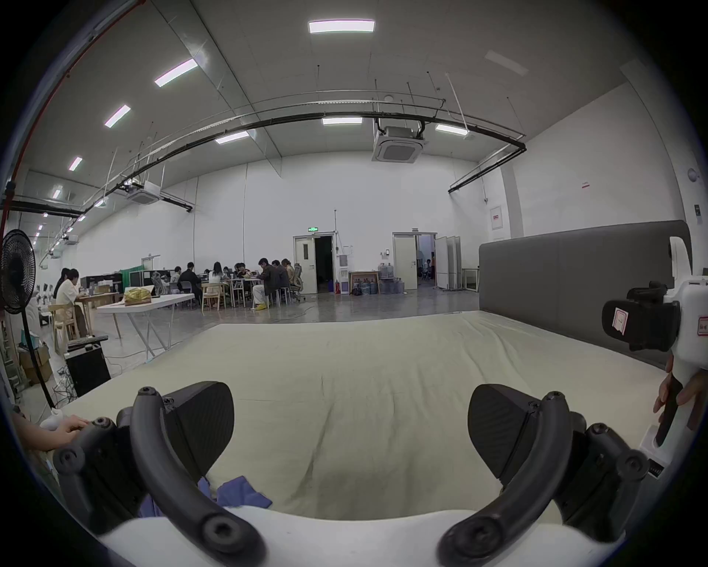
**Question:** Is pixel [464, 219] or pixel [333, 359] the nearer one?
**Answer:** Pixel [333, 359].

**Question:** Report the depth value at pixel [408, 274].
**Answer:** Roughly 7.53 m.

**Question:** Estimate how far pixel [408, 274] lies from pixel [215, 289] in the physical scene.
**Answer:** Roughly 6.28 m.

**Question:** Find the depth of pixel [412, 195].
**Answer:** Roughly 7.33 m.

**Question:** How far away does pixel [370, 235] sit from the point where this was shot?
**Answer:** Roughly 7.35 m.

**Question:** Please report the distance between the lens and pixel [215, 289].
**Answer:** Roughly 4.52 m.

